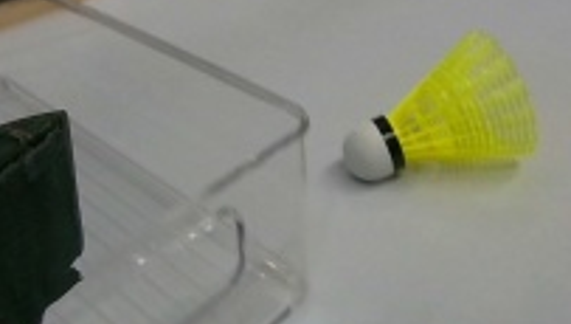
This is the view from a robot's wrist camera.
(1) Depth to the surface at (538, 280), please. I need it in cm. A rough figure will do.
Solution: 24
(2) In this picture, how far from the camera is the surface at (521, 57) (cm)? A rough figure will do.
Solution: 37
(3) What distance is the surface at (533, 283) from the camera at (cm)? A rough figure will do.
Solution: 23
(4) Between the surface at (538, 280) and the surface at (139, 181), what's the distance (cm)? A rough figure will do.
Solution: 18
(5) I want to know how far the surface at (358, 223) is from the camera. I need it in cm. A rough figure will do.
Solution: 26
(6) Depth estimate for the surface at (147, 105), please. I need it in cm. A rough figure will do.
Solution: 26
